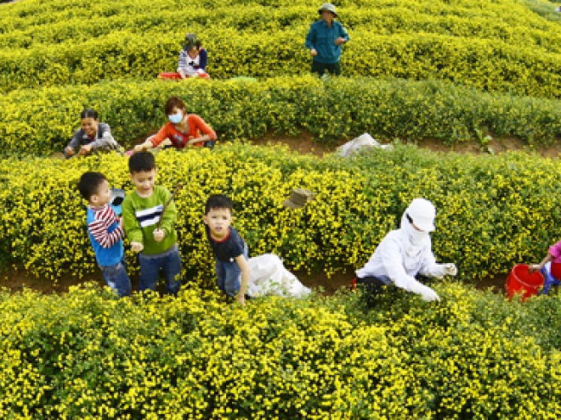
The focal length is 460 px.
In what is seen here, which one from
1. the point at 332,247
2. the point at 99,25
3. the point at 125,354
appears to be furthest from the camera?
the point at 99,25

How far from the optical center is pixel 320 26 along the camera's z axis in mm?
10034

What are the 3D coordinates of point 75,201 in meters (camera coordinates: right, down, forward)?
(-3.09, -0.13, 7.15)

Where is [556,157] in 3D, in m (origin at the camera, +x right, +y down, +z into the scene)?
(6.31, -1.21, 10.34)

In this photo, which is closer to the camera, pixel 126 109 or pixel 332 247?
pixel 332 247

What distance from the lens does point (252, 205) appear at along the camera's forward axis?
279 inches

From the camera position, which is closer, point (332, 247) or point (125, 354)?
point (125, 354)

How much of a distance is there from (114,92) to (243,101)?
113 inches

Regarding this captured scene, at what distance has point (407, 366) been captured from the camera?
198 inches

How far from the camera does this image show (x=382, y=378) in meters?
4.79

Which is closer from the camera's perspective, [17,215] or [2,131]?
[17,215]

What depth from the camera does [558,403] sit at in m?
4.81

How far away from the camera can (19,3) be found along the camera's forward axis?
1966cm

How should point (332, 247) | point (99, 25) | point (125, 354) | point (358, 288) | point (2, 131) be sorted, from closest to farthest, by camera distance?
point (125, 354)
point (358, 288)
point (332, 247)
point (2, 131)
point (99, 25)

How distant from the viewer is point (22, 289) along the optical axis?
281 inches

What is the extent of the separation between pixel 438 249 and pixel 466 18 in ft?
42.4

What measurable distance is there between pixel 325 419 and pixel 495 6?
1944cm

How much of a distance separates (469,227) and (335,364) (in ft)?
11.5

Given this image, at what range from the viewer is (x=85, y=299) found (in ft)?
17.7

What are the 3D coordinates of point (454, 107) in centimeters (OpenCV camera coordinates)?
(395, -234, 1037)

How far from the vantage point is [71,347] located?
5002mm

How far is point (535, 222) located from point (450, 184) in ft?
4.81

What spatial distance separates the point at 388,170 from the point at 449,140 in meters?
3.27
